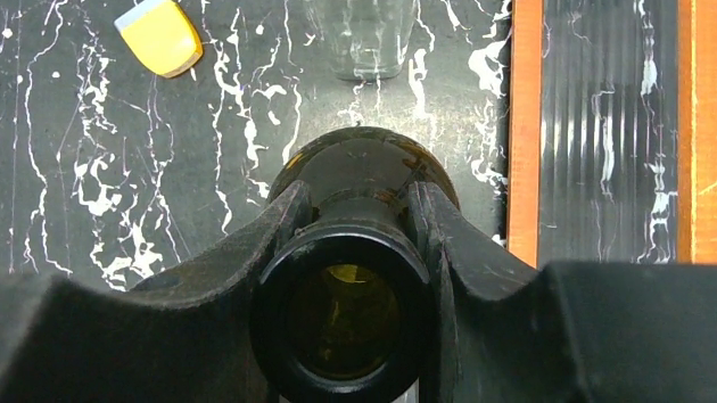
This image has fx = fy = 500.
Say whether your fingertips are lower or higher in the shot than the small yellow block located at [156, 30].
Lower

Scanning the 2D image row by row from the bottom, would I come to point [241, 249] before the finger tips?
Yes

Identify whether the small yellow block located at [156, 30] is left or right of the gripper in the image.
Left

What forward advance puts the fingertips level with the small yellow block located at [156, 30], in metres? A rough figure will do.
0.20 m

